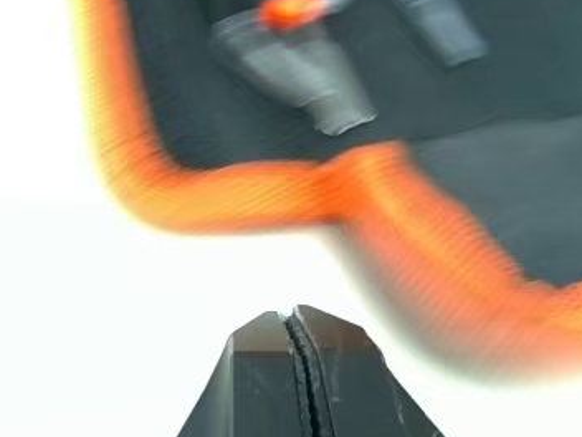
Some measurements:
How much distance separates the camera from the spot at (448, 245)? 12.5 cm
I want the one farther from the camera, the spot at (295, 235) or the spot at (553, 146). the spot at (553, 146)
What distance is there between the spot at (308, 404) and the spot at (23, 328)? 6.3 cm
How far is the spot at (212, 100) from where the picture was taken? 14.9 cm
How far is the spot at (308, 404) from me, looking through this camera? 7.0 cm
The spot at (23, 328) closer than 6.9 cm to the lens? no
Give me the depth of the spot at (544, 386). 11.3 cm
